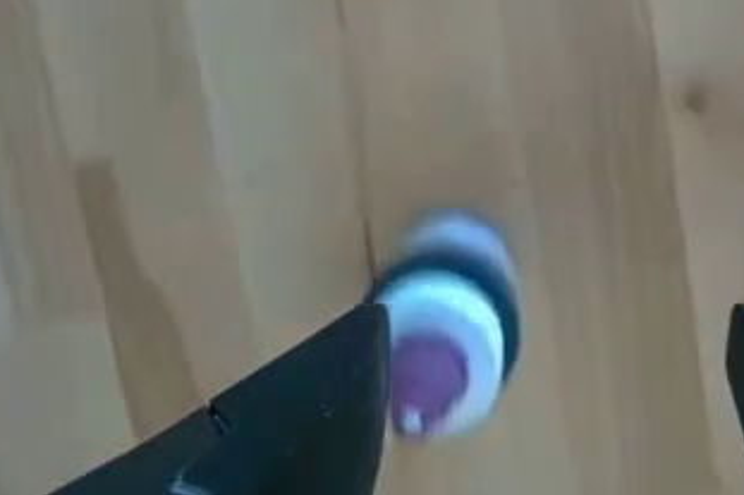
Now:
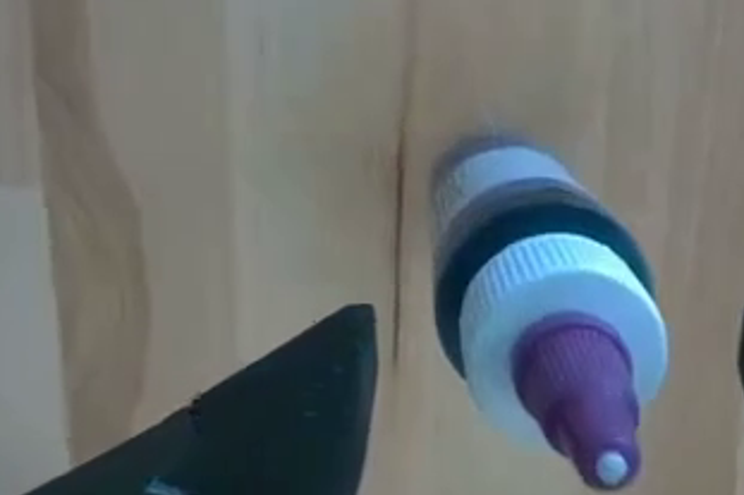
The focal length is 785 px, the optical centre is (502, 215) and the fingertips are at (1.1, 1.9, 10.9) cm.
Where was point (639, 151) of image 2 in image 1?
[562, 202]
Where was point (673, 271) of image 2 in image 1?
[615, 297]
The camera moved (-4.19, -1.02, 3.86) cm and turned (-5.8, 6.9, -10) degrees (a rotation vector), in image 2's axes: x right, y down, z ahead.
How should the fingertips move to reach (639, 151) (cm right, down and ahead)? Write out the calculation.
Match in image 1: (562, 202)
Lens distortion: small
Without the rotation = (562, 202) rotated by (5.8, -6.9, 10) degrees = (476, 125)
Shift in x = 476 - 639 = -163 px
Pixels from centre = 476 - 502 = -26 px
Depth = (focal length * move right - pixels from centre * move ahead) / shift = (785 * (-4.19) - (-26) * 3.86) / (-163) = (-3289.15 - (-100.36)) / (-163) = -3188.79 / (-163) = 19.6 cm
Right of the camera = (x - centre x) * depth / focal length = (639 - 502) * 19.6 / 785 = 3.4 cm
Down from the camera = (y - centre y) * depth / focal length = (151 - 215) * 19.6 / 785 = -1.6 cm
From the fingertips = (right, down, depth) - fingertips = (3.4, -1.6, 19.6) - (1.1, 1.9, 10.9) = (2.3, -3.5, 8.7) cm
Between the fingers? no
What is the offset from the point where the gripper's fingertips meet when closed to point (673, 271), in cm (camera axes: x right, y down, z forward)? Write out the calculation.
Match in image 1: (615, 297)
Lens distortion: small
Without the rotation = (615, 297) rotated by (5.8, -6.9, 10) degrees = (511, 227)
Shift in x = 511 - 673 = -162 px
Pixels from centre = 511 - 502 = 9 px
Depth = (focal length * move right - pixels from centre * move ahead) / shift = (785 * (-4.19) - 9 * 3.86) / (-162) = (-3289.15 - 34.74) / (-162) = -3323.89 / (-162) = 20.5 cm
Right of the camera = (x - centre x) * depth / focal length = (673 - 502) * 20.5 / 785 = 4.5 cm
Down from the camera = (y - centre y) * depth / focal length = (271 - 215) * 20.5 / 785 = 1.5 cm
From the fingertips = (right, down, depth) - fingertips = (4.5, 1.5, 20.5) - (1.1, 1.9, 10.9) = (3.4, -0.4, 9.6) cm
Between the fingers? no
